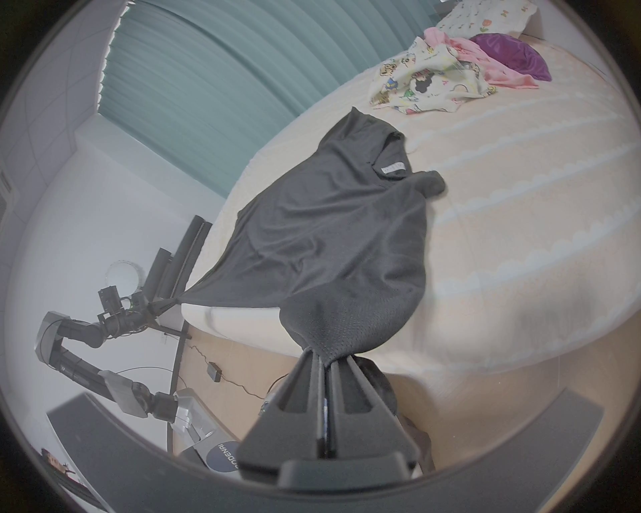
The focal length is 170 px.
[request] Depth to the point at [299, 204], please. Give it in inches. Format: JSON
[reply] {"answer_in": 13.2}
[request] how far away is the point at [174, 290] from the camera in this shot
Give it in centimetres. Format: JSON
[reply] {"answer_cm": 167.0}
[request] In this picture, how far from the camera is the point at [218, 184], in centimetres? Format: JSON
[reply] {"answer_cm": 223.5}
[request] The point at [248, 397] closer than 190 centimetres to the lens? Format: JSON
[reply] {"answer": true}
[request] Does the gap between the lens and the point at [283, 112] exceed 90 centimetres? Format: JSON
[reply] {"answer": true}
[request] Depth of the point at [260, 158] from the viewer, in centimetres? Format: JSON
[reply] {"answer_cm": 105.2}
